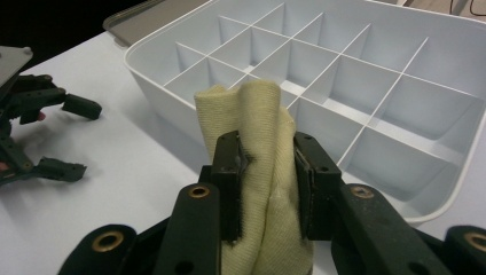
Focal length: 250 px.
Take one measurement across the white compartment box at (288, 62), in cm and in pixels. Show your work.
True span ≈ 30.8 cm
Edge pixels: (177, 20), (476, 134)
Apparent span = sqrt((476 - 177)^2 + (134 - 20)^2) = 320 px
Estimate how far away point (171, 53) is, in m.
0.316
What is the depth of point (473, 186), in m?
0.216
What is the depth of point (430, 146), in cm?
24.2
